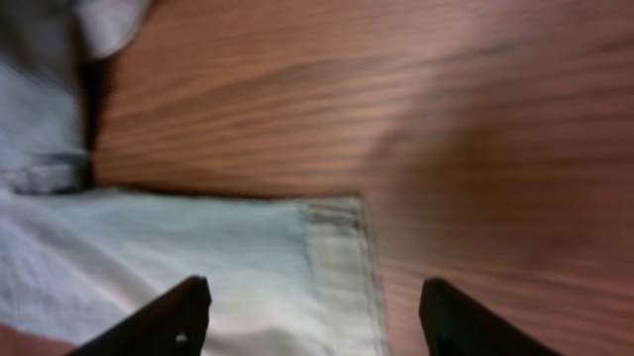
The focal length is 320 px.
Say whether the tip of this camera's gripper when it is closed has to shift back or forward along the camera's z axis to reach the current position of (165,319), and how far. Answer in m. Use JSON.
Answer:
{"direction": "back", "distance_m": 0.026}

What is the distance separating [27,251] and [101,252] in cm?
12.7

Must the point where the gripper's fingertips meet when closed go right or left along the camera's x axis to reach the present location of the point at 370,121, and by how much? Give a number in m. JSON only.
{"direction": "right", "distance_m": 0.033}

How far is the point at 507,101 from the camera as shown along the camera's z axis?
15.8 cm

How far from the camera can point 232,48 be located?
206 millimetres

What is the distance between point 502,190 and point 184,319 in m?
0.163

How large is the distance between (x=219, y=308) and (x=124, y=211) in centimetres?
11.9

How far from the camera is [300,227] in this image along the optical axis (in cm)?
22.3

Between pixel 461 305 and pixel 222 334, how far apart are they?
26.7 cm

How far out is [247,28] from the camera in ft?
0.652

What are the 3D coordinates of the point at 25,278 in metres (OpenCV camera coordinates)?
(-0.344, 0.121, 0.379)

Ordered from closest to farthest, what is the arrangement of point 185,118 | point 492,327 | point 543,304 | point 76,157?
point 492,327 < point 543,304 < point 185,118 < point 76,157

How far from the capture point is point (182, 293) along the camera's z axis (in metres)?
0.078

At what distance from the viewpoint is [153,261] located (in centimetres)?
28.6

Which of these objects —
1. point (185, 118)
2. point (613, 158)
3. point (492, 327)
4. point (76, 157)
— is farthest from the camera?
point (76, 157)

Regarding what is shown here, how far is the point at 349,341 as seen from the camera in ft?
0.770

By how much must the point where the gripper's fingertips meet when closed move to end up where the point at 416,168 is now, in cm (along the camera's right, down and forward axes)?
(5.9, -3.9, 8.8)

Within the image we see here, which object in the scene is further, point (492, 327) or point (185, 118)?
point (185, 118)

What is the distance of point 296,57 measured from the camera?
192mm

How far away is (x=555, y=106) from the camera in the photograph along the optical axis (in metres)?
0.151

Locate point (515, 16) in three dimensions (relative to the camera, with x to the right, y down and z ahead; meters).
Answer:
(0.093, -0.075, 0.148)

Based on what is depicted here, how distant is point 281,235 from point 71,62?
21.1cm

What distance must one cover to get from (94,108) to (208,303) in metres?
0.247

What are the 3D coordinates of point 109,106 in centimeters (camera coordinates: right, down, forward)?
(-16.8, -5.8, 26.2)

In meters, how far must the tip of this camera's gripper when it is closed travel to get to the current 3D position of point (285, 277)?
0.152

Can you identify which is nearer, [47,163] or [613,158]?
[613,158]
